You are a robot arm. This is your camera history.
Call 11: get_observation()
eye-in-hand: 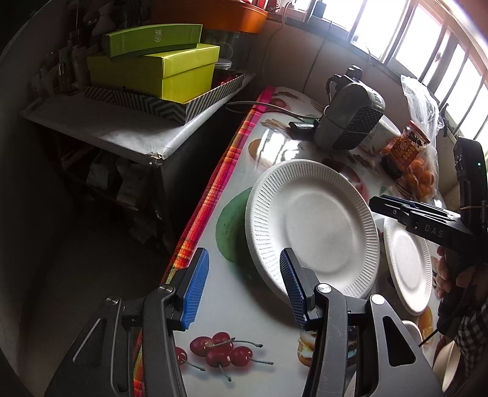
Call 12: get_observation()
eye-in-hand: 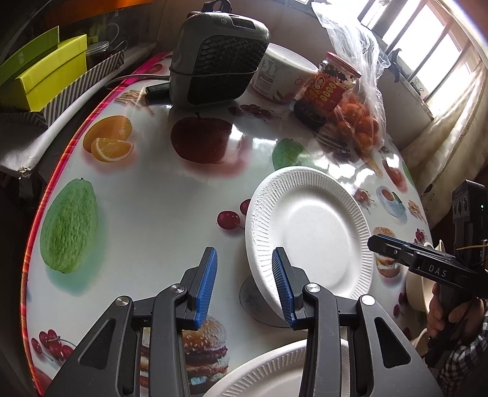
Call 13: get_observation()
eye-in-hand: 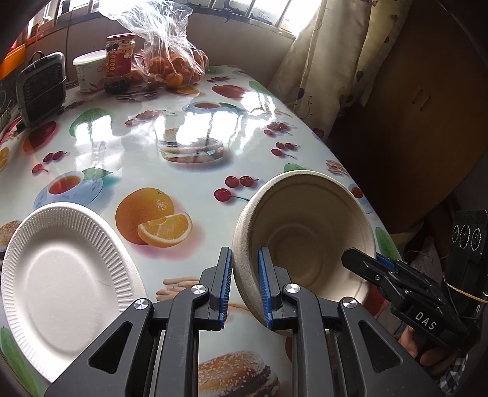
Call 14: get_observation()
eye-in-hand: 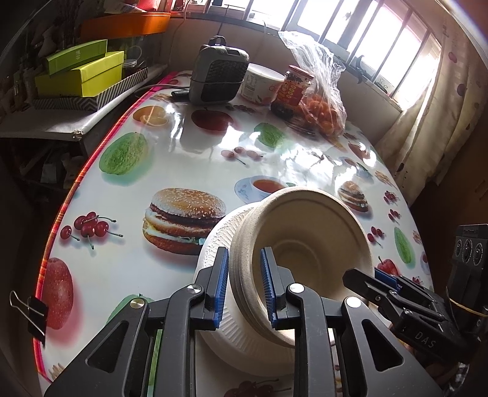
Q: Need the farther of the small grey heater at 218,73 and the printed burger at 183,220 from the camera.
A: small grey heater
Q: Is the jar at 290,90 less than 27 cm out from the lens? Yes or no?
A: no
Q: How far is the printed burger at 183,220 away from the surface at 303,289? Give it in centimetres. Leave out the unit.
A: 15.7
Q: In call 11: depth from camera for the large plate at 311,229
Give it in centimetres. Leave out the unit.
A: 19.3
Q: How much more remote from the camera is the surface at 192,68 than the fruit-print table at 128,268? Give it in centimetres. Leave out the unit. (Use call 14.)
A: 38.9
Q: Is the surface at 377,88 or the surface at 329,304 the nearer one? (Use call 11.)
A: surface at 329,304
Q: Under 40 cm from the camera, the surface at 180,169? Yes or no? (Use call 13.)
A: yes
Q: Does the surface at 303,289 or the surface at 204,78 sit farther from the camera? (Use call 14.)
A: surface at 204,78
